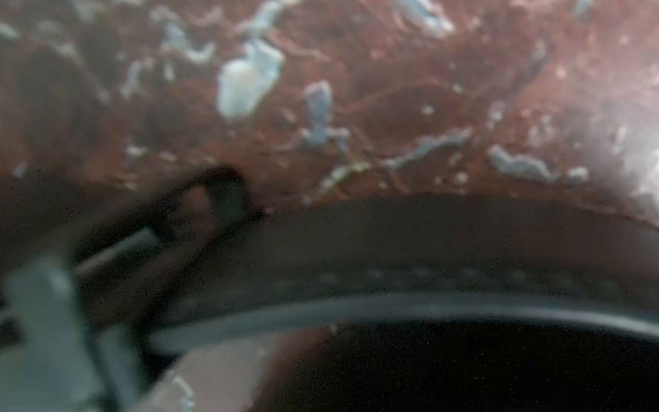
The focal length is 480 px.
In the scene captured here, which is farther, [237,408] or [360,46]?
[237,408]

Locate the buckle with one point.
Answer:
(46,333)

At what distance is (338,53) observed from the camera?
0.241ft

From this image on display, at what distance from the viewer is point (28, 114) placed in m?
0.088

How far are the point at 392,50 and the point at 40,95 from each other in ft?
0.186

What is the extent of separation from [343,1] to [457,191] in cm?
3.1

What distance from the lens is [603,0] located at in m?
0.063

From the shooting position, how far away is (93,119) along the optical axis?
8.6 cm

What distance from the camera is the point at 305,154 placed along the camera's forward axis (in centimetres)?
8.0

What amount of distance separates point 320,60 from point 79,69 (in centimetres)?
3.8

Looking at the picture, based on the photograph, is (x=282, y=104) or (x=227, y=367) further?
(x=227, y=367)

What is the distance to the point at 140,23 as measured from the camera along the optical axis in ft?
0.259

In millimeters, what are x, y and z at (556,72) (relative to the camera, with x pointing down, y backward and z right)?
(-18, -67, 33)

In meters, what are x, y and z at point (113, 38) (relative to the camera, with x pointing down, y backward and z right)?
(-0.023, -0.081, -0.031)

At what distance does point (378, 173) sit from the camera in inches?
3.07

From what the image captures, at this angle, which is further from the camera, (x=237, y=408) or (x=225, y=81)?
(x=237, y=408)

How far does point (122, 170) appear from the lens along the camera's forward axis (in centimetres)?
8.8

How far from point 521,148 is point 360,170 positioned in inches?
1.02
